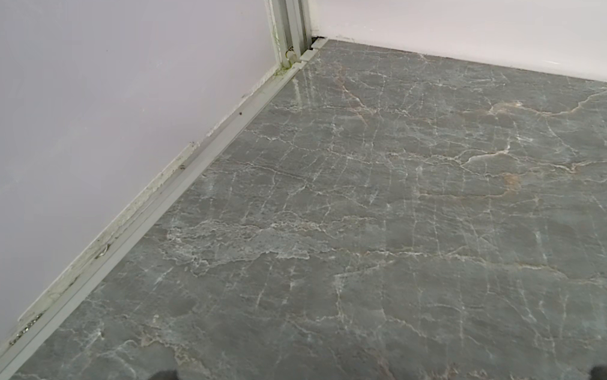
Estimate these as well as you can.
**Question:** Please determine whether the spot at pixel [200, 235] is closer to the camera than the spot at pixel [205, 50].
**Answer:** yep

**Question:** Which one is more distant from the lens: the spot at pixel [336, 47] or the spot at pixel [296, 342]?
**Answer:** the spot at pixel [336, 47]

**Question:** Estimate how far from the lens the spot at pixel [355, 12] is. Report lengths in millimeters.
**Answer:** 449 millimetres

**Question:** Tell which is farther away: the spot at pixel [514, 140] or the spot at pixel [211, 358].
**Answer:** the spot at pixel [514, 140]

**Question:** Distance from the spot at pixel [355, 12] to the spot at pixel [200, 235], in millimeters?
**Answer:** 300 millimetres

